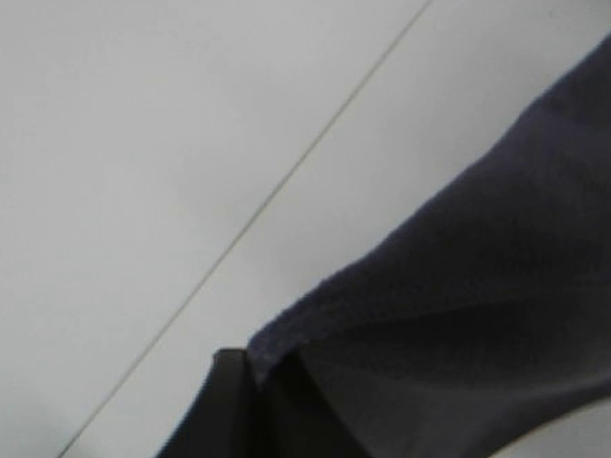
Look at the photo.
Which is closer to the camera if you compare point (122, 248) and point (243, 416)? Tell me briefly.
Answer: Should be point (243, 416).
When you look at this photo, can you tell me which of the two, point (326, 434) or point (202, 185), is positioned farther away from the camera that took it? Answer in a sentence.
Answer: Point (202, 185) sits farther back.
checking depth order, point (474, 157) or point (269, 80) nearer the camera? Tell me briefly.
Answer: Point (474, 157), by the look of it.
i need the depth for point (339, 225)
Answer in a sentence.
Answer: That's 50.7 cm.
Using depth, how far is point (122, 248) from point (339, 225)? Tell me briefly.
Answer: Just about 19.2 cm.
